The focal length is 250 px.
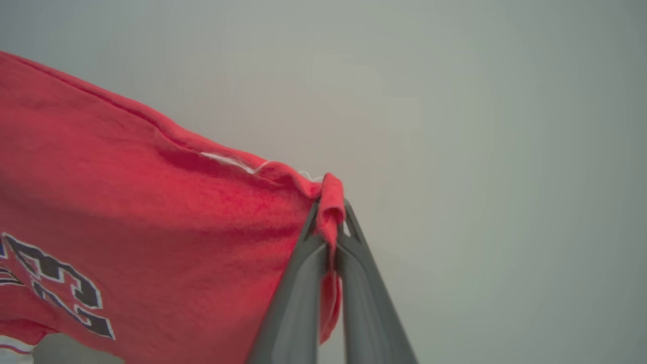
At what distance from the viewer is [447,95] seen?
0.291m

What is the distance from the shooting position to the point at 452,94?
290mm

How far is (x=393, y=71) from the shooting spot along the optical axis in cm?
29.7

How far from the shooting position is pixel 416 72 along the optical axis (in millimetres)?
292

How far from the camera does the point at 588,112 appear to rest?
0.256m

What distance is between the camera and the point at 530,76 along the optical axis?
0.866ft

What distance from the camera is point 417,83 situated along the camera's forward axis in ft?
0.965

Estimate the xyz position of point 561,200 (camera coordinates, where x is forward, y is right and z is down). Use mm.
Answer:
(285, 286, 21)

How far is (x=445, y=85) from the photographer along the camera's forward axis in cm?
28.9

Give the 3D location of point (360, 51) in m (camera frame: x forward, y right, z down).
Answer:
(0.300, 0.047, -0.160)

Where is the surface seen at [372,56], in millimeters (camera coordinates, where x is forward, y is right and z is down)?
(299, 61, -153)

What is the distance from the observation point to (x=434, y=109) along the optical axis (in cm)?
29.7
